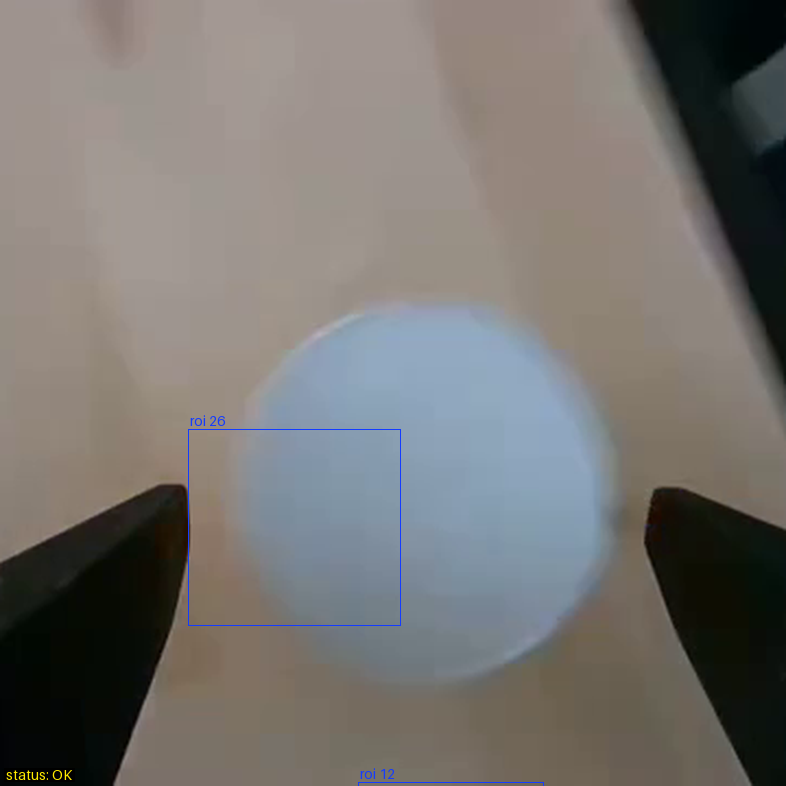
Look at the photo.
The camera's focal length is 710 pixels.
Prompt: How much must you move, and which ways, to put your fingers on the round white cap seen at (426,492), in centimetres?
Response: 0.3 centimetres to the left, 1.5 centimetres up and 1.8 centimetres back to reach the round white cap seen at (426,492).

